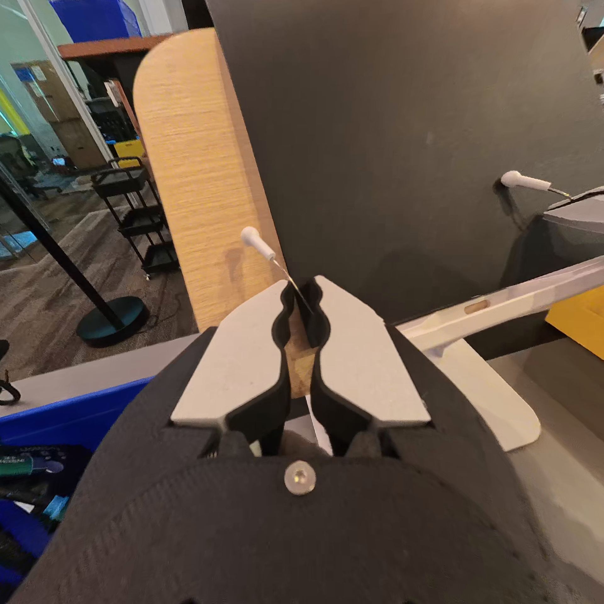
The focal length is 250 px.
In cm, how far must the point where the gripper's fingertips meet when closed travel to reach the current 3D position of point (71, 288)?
255.8

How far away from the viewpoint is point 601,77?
64.41 inches

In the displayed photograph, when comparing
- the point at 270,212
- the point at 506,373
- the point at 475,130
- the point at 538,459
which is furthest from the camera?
the point at 506,373

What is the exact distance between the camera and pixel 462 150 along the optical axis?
169mm

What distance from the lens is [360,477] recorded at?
0.049 m

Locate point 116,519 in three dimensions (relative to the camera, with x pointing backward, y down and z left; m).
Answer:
(-0.044, 0.038, 0.032)

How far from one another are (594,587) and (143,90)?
0.435 metres

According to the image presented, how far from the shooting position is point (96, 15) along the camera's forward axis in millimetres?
860

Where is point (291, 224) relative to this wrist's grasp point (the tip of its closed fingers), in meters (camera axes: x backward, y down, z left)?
(-0.005, -0.035, 0.006)

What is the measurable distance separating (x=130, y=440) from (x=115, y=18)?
4.712 feet

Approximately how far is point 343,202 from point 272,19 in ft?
0.388

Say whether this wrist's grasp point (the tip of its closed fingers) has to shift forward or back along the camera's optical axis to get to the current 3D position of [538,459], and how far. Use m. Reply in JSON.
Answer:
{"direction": "forward", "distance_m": 0.096}

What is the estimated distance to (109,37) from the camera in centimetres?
90.7

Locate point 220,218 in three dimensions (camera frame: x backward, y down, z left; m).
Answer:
(-0.141, -0.046, 0.045)

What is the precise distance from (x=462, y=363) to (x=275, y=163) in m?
0.319

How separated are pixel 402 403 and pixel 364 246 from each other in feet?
0.351

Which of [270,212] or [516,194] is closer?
[270,212]

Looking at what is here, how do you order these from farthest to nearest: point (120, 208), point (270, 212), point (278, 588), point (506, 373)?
1. point (120, 208)
2. point (506, 373)
3. point (270, 212)
4. point (278, 588)

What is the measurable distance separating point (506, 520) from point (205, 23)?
1.611 meters

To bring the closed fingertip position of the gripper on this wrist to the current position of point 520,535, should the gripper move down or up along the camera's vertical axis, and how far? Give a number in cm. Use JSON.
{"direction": "down", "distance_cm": 5.2}

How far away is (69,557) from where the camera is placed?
43mm

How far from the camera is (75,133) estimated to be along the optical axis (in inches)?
164.54

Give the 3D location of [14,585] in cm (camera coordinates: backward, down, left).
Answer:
(-20.4, 22.8, 23.1)

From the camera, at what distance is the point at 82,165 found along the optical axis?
451.2cm

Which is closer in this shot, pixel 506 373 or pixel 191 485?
pixel 191 485

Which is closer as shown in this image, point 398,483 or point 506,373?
point 398,483

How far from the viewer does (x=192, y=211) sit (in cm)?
13.9
